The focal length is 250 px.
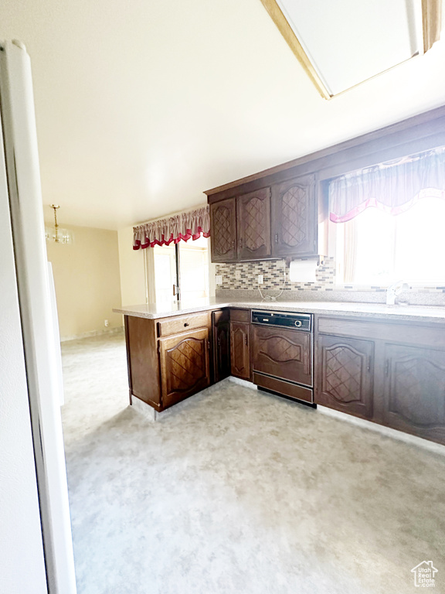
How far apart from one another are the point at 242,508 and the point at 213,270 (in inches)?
112

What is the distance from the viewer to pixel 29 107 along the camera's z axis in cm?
62

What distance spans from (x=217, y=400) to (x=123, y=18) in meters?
2.64

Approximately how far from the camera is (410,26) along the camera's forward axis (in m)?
1.11

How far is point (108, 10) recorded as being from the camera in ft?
3.42

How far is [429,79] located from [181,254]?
382 cm

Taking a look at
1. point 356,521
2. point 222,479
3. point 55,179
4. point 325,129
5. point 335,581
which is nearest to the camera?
point 335,581

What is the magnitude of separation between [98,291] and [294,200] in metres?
4.42

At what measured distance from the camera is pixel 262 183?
2711 mm

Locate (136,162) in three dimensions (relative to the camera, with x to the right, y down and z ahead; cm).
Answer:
(-84, -132, 243)

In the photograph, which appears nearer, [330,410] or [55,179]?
[330,410]

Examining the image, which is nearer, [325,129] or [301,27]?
[301,27]

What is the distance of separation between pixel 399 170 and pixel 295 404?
2185 millimetres

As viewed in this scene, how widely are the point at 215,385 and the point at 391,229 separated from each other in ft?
7.67

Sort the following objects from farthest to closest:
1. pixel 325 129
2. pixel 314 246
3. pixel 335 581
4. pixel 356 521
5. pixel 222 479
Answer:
pixel 314 246, pixel 325 129, pixel 222 479, pixel 356 521, pixel 335 581

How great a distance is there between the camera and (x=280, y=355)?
2355 millimetres

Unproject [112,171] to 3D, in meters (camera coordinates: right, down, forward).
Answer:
(-1.16, -1.32, 2.62)

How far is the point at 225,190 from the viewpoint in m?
3.04

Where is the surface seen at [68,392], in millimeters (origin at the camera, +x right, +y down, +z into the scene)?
(-1667, 1032, 2686)

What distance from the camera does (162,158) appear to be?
238cm

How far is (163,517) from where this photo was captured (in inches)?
49.1

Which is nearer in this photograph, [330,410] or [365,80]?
[365,80]

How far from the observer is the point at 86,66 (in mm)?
1319
